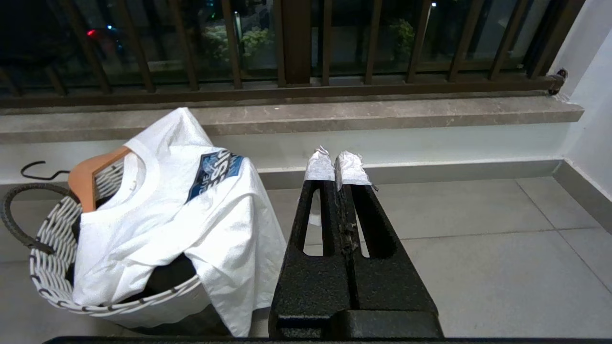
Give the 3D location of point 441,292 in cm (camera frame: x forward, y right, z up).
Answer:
(75.9, 32.8, -30.0)

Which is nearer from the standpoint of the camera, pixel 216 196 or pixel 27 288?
pixel 216 196

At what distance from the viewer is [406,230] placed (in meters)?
0.904

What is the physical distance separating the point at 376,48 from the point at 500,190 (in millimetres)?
627

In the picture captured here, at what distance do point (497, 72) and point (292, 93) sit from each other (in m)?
0.592

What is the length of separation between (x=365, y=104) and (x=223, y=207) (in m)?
0.592

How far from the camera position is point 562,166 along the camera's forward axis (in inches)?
40.68

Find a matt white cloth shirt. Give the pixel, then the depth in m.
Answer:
[181,209], 0.510 m

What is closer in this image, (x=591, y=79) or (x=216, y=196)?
(x=216, y=196)

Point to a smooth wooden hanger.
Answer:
(89, 174)

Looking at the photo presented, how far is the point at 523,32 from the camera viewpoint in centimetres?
89.4

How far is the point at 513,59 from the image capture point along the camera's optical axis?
942 mm

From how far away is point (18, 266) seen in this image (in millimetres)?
823

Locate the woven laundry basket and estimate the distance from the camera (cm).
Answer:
(52,267), 50.0 cm

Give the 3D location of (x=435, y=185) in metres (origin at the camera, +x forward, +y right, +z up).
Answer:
(1.044, 0.430, -0.046)

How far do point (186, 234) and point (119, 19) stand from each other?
0.643 metres

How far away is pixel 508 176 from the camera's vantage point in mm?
1057

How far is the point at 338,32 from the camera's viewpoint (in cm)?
83.2

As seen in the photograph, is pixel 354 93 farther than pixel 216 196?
Yes

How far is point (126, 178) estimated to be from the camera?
616 mm
